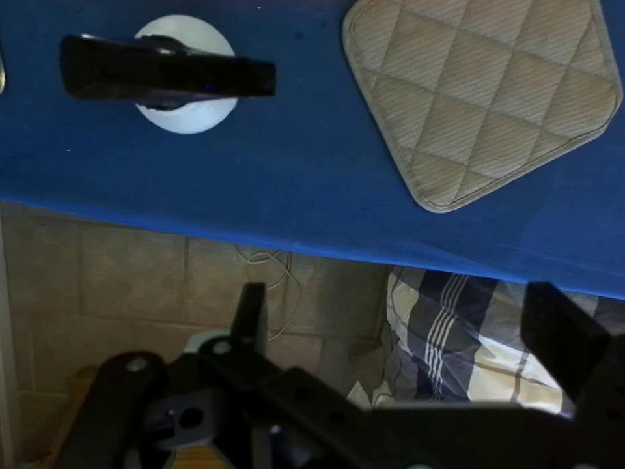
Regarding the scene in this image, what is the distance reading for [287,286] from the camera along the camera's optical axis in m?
1.49

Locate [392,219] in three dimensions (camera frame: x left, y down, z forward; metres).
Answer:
(-0.077, -0.015, 0.463)

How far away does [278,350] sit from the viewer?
1.58 m

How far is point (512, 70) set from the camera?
424mm

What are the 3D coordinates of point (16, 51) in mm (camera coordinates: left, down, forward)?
(238, -147, 383)

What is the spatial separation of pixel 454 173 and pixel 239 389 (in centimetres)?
38.9

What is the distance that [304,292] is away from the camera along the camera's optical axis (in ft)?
4.92

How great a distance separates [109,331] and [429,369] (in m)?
1.03

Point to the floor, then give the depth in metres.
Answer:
(134,274), 1.429 metres

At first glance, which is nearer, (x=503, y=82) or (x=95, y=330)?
(x=503, y=82)

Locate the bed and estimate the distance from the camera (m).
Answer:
(467,339), 0.848 m

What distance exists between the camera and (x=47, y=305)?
144.9cm

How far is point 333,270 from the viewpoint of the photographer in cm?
147.4

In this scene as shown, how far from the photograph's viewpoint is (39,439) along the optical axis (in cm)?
164.0

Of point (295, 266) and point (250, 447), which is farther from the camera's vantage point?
point (295, 266)

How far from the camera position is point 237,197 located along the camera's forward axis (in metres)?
0.44

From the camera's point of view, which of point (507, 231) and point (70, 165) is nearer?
point (70, 165)

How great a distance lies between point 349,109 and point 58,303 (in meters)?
1.34

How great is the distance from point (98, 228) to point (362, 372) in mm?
948
